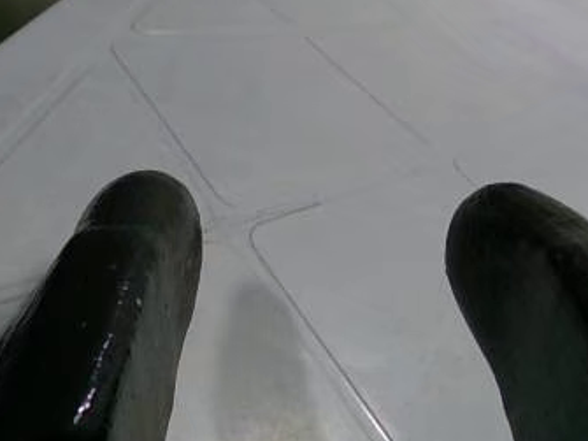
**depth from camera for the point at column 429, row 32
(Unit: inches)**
16.8 in

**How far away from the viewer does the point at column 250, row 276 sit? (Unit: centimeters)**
19.8 cm

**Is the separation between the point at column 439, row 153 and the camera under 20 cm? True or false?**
False

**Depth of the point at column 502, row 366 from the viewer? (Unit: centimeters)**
9.4 cm

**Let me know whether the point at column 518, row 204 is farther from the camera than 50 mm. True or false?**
True

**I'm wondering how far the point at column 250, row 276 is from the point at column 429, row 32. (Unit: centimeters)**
27.9 cm

